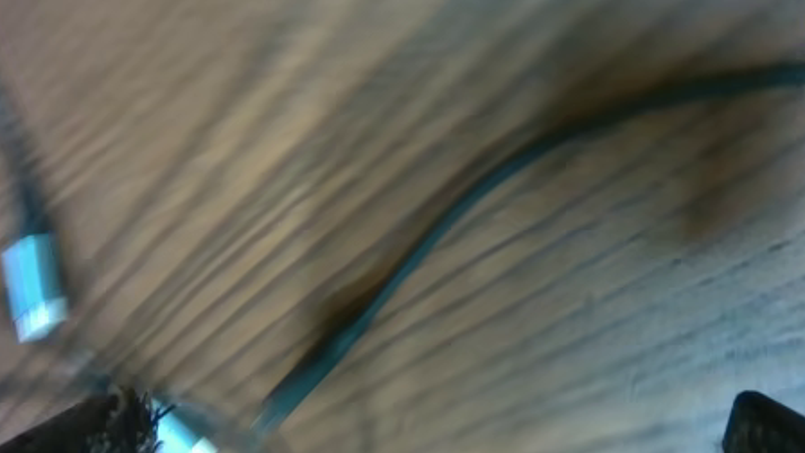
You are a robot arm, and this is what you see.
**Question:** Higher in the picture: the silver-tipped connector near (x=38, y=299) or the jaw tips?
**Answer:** the silver-tipped connector near (x=38, y=299)

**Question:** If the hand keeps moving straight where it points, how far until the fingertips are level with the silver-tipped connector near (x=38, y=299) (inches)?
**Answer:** ~3.2 in

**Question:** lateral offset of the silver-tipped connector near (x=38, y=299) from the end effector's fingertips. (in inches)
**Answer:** left: 5.1 in

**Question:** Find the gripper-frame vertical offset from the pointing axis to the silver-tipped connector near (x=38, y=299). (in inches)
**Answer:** down: 1.3 in

